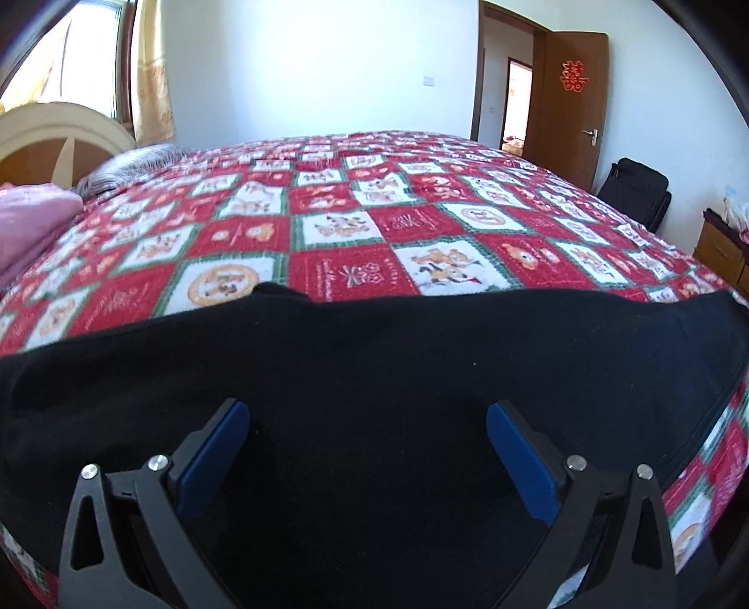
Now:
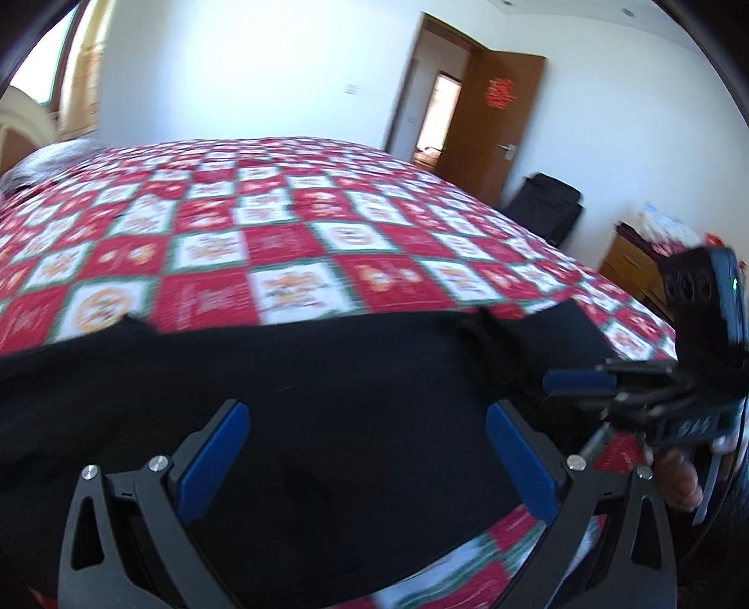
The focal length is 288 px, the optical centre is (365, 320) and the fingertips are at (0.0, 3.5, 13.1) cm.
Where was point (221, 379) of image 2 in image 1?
[399, 353]
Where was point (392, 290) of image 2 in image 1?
[539, 269]
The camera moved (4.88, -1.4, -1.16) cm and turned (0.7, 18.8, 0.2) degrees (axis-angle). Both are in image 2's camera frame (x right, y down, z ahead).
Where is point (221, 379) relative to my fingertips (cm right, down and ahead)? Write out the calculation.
Match in image 1: (399, 353)
Lens distortion: too large to triangulate
Estimated depth ≈ 13.4 cm
Right of the camera ≈ -7.5 cm
Down from the camera ≈ 3.1 cm
From the fingertips = (right, down, depth) − fingertips = (-7.5, 3.1, 13.4) − (0.0, 3.5, 13.1) = (-7.5, -0.4, 0.3) cm
Would the fingertips close on that exact spot? no
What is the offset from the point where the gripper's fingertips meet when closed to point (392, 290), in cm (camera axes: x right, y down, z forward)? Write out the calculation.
Match in image 1: (539, 269)
Lens distortion: too large to triangulate
Estimated depth ≈ 26.2 cm
Right of the camera = (x − centre x) × depth / focal length = (392 − 365) × 26.2 / 288 = 2.5 cm
Down from the camera = (y − centre y) × depth / focal length = (290 − 320) × 26.2 / 288 = -2.7 cm
From the fingertips = (right, down, depth) − fingertips = (2.5, -2.7, 26.2) − (0.0, 3.5, 13.1) = (2.5, -6.2, 13.1) cm
Would the fingertips close on that exact spot? no
